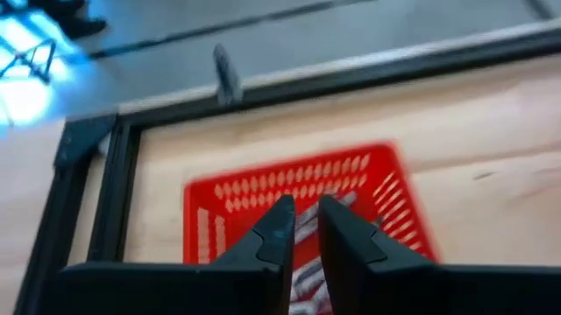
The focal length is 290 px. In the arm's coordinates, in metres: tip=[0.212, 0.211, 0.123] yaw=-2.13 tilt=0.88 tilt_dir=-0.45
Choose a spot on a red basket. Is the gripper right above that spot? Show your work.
Red basket: pixel (229, 199)
Spot straight below the gripper: (319, 266)
Gap right in the picture ≈ -0.068 m
Gap up in the picture ≈ 0.048 m
Picture right, in the arm's axes = (cos(yaw), sin(yaw)) = (cos(-2.13), sin(-2.13)) = (-0.531, -0.848)
Picture up, in the arm's axes = (-sin(yaw), cos(yaw)) = (0.848, -0.531)
Move = gap right × picture right + gap up × picture up = -0.068 × (-0.531, -0.848) + 0.048 × (0.848, -0.531) = (0.077, 0.032) m
Target = tip + move = (0.212, 0.211) + (0.077, 0.032) = (0.289, 0.243) m
Length of the move = √(0.077² + 0.032²) = 0.083 m
Lined up (within 0.02 m)? 0.083 ≥ 0.02, so no
